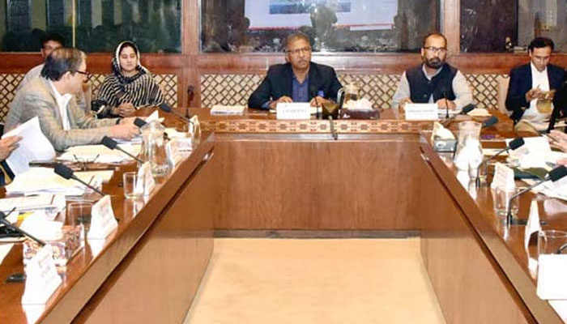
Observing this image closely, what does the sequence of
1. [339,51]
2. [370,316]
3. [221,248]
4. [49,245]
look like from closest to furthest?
1. [49,245]
2. [370,316]
3. [221,248]
4. [339,51]

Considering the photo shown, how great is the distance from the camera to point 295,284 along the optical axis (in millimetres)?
4375

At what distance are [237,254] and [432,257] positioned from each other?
1152 millimetres

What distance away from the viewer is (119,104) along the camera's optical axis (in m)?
6.29

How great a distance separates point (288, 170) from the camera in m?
5.09

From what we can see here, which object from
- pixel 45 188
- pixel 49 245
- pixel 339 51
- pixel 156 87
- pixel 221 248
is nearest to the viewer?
pixel 49 245

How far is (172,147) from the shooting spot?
3627 mm

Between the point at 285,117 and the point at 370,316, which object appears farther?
the point at 285,117

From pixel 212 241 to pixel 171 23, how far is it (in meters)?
3.38

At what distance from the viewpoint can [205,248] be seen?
14.7 ft

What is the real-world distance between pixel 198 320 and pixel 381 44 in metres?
4.42

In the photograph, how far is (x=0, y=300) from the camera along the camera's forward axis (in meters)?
1.81

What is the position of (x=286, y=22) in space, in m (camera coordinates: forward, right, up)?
(7.82, 0.02, 1.22)

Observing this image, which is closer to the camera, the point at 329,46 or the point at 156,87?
the point at 156,87

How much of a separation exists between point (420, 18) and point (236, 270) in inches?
153

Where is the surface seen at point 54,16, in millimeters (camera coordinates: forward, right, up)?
(7805, -1999, 1270)

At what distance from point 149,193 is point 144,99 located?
3.40 meters

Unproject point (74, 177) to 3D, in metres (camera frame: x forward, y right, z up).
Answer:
(2.61, -0.61, -0.05)

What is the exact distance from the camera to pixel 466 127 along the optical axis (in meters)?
3.56

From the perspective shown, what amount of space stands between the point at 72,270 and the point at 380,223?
3218mm

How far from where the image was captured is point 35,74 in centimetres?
560

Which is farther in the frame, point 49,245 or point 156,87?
point 156,87

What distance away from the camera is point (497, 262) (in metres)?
2.58
